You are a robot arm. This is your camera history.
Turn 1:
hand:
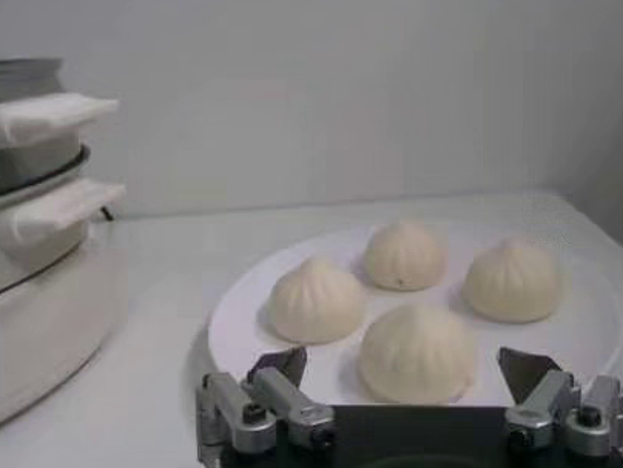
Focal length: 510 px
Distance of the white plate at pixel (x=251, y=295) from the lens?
The white plate at pixel (x=251, y=295) sits about 17.6 in away.
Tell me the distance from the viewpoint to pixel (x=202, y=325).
Approximately 17.9 in.
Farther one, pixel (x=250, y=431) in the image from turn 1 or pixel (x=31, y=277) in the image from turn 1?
I'd go with pixel (x=31, y=277) in the image from turn 1.
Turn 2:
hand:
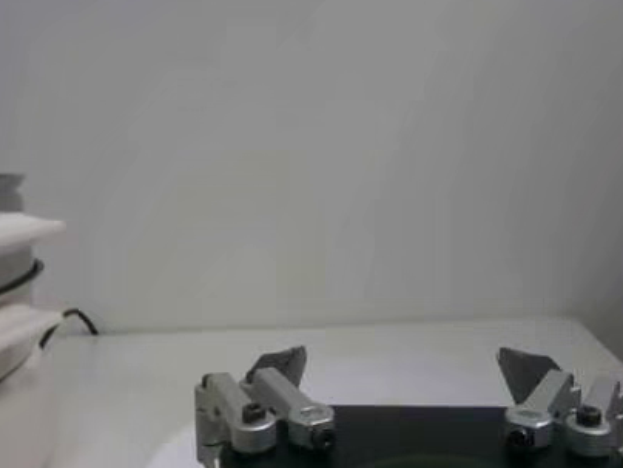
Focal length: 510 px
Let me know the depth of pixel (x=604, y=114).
22.1 in.
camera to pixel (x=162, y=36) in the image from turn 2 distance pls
The depth is 24.7 in.
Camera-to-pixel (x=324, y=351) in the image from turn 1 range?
About 15.2 in.
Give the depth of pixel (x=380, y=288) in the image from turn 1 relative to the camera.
Roughly 18.5 in from the viewpoint.
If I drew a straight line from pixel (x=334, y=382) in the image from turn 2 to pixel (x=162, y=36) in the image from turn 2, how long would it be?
I get 17.6 in.
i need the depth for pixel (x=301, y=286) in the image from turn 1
I'd estimate 15.4 in.
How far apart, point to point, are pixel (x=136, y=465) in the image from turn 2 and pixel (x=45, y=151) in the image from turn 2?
Around 17.2 in.
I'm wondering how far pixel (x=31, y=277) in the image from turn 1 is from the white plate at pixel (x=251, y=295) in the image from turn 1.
~6.3 in
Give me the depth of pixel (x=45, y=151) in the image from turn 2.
Looks like 26.7 in.
